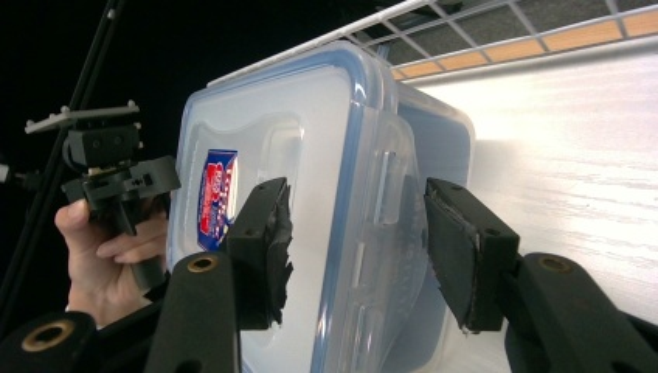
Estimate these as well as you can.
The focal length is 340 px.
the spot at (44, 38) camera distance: 34.0 in.
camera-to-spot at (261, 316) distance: 2.8 in.
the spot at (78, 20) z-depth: 35.0 in.
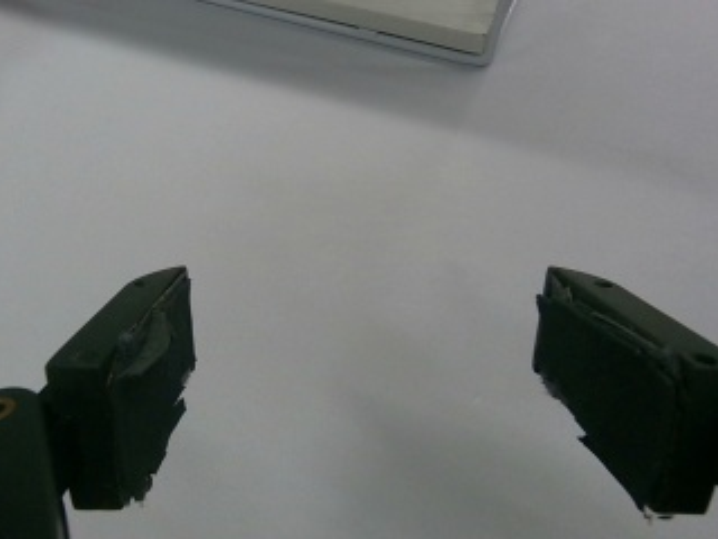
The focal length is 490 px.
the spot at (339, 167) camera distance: 7.8 in.
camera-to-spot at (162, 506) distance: 5.2 in.
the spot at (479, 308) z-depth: 6.6 in.
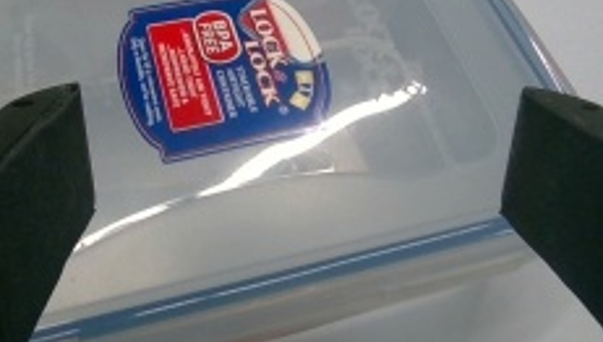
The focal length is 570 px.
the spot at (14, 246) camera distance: 3.1 in.
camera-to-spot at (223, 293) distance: 5.1 in.
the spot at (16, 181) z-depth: 3.1 in.
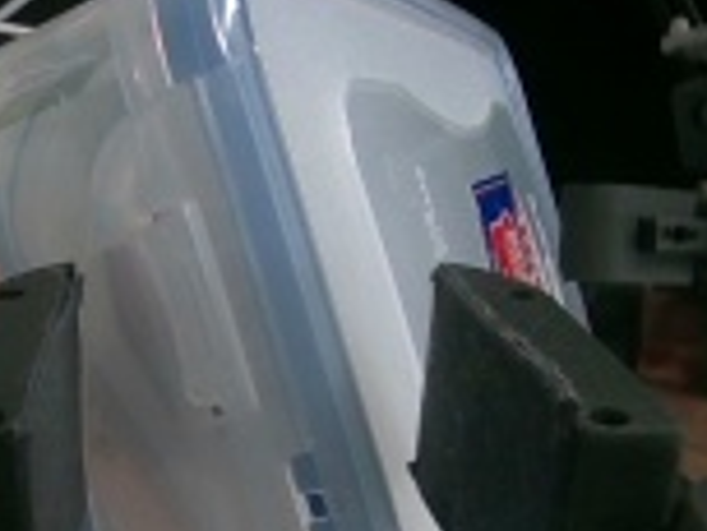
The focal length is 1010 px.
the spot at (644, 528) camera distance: 3.0 in.
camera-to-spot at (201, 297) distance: 3.6 in.
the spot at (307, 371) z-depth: 3.7 in.
